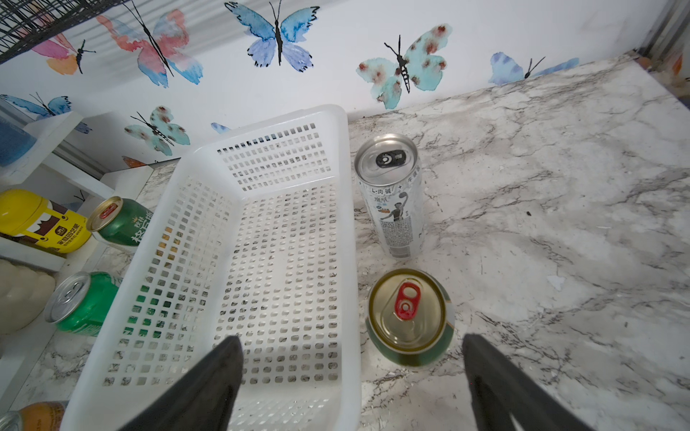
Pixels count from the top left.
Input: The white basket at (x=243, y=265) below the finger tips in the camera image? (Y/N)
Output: N.
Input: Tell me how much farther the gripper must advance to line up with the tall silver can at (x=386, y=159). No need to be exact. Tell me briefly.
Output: 14 cm.
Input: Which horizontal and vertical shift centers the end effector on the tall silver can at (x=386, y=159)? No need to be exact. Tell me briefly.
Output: Roughly 3 cm to the right and 4 cm up.
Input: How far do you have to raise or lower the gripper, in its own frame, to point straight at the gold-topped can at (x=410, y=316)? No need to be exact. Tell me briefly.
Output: Shift 4 cm down.
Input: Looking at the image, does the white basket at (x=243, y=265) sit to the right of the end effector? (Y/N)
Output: N
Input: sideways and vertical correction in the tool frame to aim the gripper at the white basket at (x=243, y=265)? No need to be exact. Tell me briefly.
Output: Move 16 cm to the left and 14 cm down.
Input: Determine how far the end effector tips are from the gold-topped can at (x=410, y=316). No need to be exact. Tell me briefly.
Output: 8 cm away.
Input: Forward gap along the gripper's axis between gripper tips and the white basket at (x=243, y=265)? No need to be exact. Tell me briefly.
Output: 23 cm ahead.
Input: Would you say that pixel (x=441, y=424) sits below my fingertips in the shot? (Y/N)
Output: Y.
